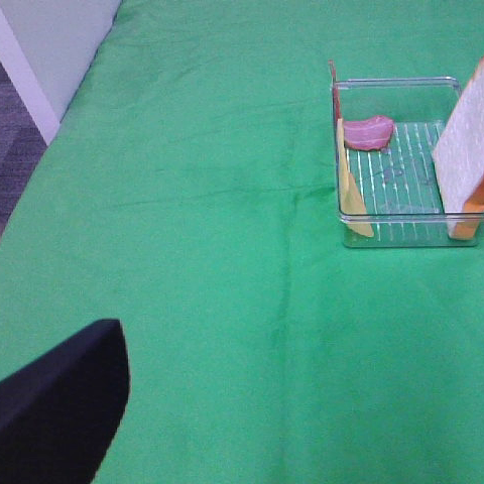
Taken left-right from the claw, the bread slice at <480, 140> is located 14.0 centimetres right.
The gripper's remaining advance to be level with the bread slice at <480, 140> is 29.0 centimetres.
